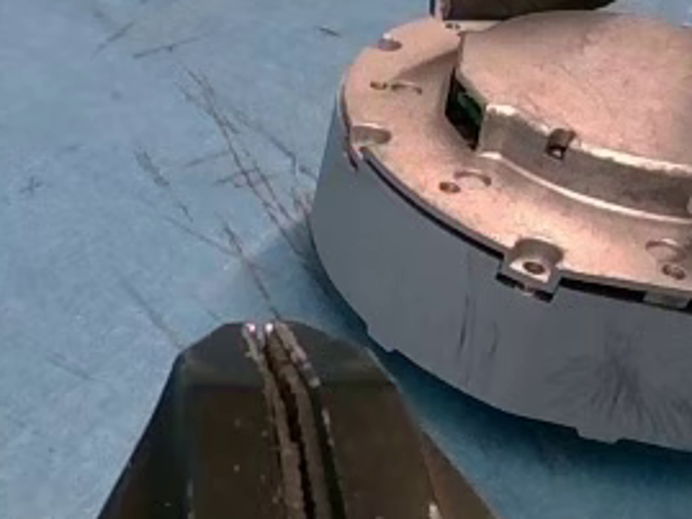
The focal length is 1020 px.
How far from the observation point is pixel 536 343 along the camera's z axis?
0.151 meters

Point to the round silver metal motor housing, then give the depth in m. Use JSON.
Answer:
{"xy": [613, 258], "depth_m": 0.146}

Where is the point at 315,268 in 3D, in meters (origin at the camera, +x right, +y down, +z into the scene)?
(-0.006, 0.002, 0.194)

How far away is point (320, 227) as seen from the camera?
0.178 m

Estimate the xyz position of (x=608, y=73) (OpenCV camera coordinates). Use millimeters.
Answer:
(42, -30, 175)

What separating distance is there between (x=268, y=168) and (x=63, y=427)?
8.7 centimetres

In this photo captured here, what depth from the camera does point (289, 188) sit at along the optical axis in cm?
21.3

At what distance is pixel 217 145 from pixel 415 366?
73mm

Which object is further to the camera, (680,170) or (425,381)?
(425,381)

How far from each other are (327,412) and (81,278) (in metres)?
0.107

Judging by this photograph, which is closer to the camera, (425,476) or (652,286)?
(425,476)

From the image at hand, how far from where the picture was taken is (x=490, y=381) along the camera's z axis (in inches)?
6.20

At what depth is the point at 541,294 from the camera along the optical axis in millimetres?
146

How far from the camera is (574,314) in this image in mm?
147

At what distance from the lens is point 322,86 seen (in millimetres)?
252

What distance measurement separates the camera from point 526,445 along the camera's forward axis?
16.9cm

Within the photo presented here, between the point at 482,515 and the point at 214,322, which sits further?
the point at 214,322
